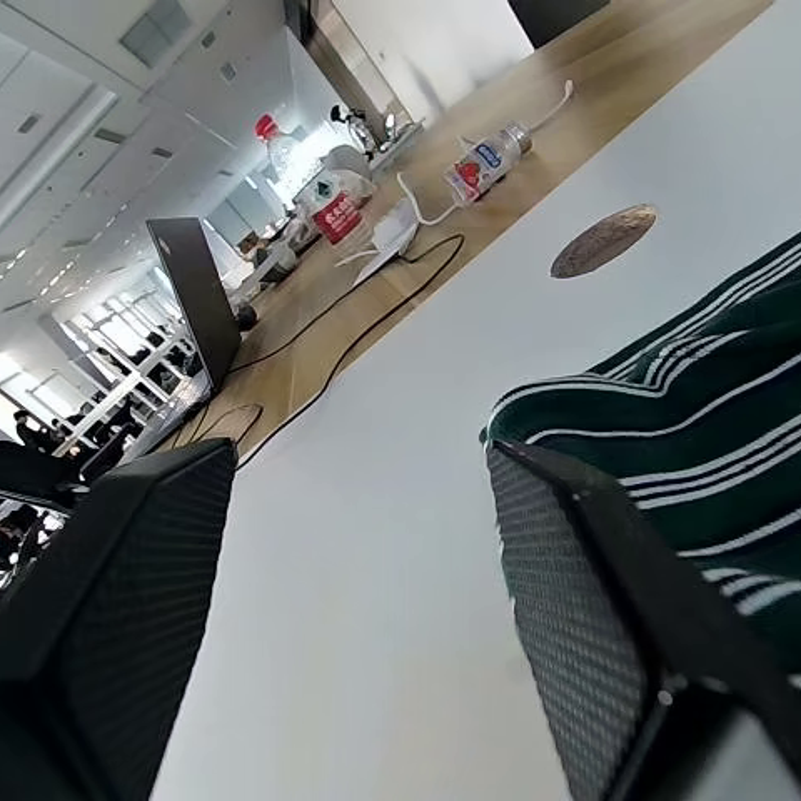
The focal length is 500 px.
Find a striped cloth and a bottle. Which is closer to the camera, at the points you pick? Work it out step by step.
Striped cloth: at (748, 421), depth: about 13.7 cm
Bottle: at (484, 166), depth: about 50.6 cm
Compare the depths: 13.7 < 50.6
Closer to the camera: striped cloth
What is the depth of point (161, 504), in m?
0.069
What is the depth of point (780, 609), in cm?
10.3
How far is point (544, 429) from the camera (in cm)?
17.7
